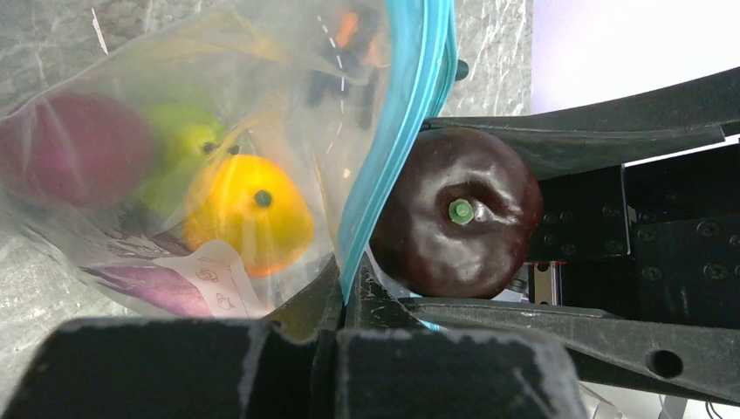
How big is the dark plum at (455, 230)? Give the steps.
Actual size ≈ 5.7 cm
Edges: (427, 295), (497, 138)
Apparent size = sqrt((497 - 427)^2 + (295 - 138)^2) = 172 px
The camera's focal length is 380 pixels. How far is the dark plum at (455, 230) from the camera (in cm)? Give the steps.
Distance = focal length * actual size / apparent size = 380 * 5.7 / 172 = 12.6 cm
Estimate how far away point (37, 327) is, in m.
0.22
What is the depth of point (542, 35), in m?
0.60
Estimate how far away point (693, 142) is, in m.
0.13
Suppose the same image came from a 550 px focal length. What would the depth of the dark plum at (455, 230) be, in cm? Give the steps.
Distance = focal length * actual size / apparent size = 550 * 5.7 / 172 = 18.2 cm
